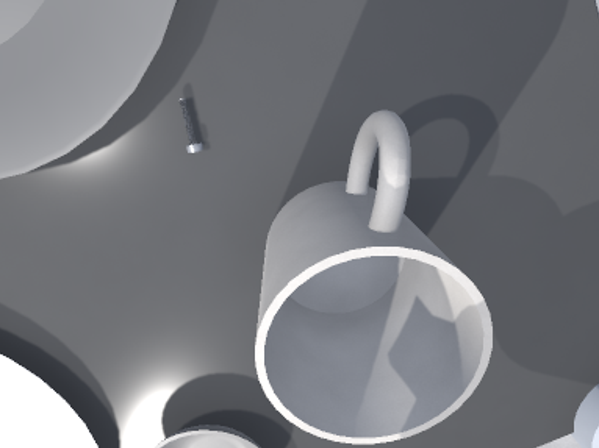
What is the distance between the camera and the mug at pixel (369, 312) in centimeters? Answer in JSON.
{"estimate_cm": 21.8}
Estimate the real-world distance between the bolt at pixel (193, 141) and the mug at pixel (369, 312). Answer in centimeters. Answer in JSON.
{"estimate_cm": 12.9}
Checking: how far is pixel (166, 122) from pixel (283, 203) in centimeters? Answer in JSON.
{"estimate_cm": 7.0}
